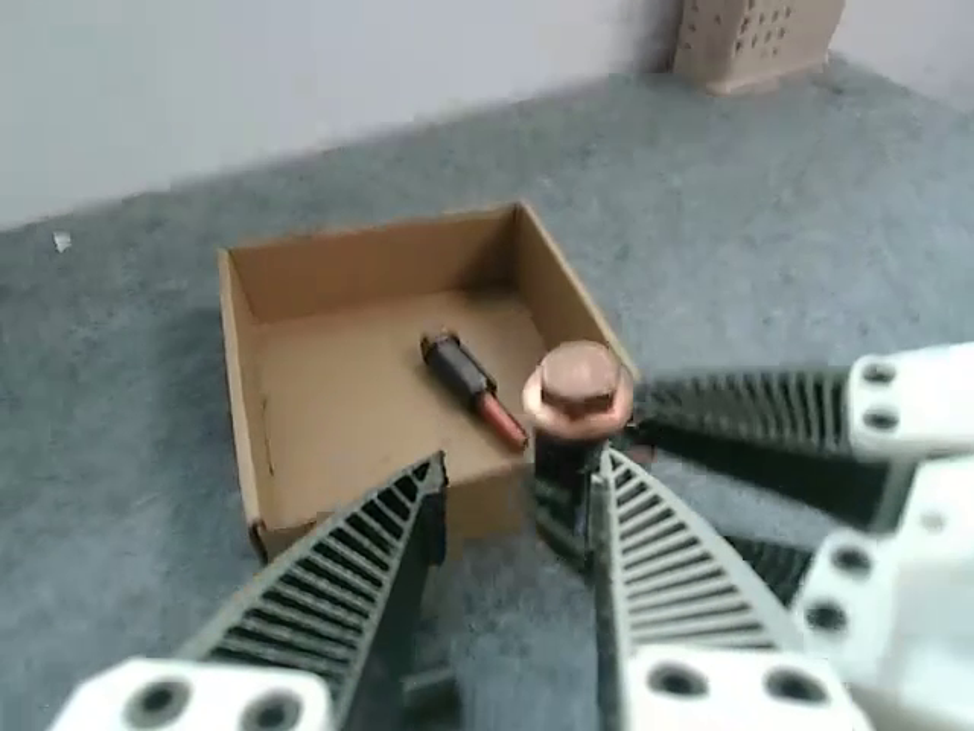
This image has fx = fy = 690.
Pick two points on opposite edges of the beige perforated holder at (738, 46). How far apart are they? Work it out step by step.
Actual size ≈ 14.3 cm
Edge pixels: (677, 47), (827, 47)
Apparent size = 827 - 677 = 150 px
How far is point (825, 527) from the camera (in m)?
0.284
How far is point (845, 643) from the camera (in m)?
0.096
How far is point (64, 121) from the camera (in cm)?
38.8
